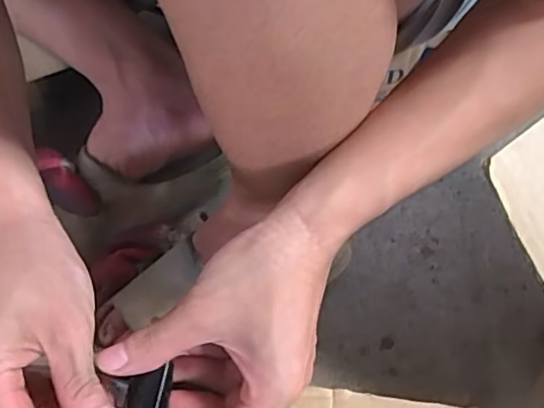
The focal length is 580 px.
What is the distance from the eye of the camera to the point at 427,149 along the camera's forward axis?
320 millimetres

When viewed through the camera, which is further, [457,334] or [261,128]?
[457,334]

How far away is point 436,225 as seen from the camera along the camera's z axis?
59.2 cm

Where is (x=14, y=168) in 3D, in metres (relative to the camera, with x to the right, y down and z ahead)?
(-0.138, -0.019, 0.308)

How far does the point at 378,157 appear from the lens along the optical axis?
31.3cm

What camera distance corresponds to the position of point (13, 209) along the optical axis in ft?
0.981

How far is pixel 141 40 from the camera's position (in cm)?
52.3

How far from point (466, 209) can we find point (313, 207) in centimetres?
34.8

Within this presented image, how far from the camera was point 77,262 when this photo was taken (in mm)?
309

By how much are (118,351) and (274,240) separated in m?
0.100

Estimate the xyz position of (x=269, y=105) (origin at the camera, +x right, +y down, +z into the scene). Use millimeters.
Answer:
(-1, -46, 276)

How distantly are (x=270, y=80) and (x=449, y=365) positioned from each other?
353mm

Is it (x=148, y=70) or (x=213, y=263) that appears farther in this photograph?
(x=148, y=70)

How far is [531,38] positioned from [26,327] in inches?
11.89

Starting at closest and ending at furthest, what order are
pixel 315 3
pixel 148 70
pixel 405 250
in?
pixel 315 3, pixel 148 70, pixel 405 250

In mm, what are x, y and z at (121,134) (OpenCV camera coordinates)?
(-137, -63, 524)

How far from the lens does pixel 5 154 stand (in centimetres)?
31.0

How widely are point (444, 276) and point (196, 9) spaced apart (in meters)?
0.408

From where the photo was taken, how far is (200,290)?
297mm

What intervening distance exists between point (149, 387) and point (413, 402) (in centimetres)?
16.5

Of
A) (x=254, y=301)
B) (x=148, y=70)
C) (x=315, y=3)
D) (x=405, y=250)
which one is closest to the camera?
(x=315, y=3)

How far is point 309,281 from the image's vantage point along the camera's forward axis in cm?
30.4
